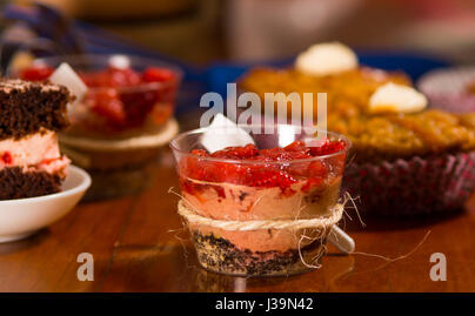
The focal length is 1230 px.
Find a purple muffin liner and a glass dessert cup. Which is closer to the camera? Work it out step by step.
Purple muffin liner: pixel (422, 181), depth ~ 59.1 cm
Glass dessert cup: pixel (262, 200), depth ~ 51.0 cm
Depths: 51.0 < 59.1
Closer: glass dessert cup
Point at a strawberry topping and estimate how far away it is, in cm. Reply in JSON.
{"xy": [266, 168], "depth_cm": 50.8}
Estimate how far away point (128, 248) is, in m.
0.56
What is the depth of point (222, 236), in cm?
51.7
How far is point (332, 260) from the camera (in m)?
0.54
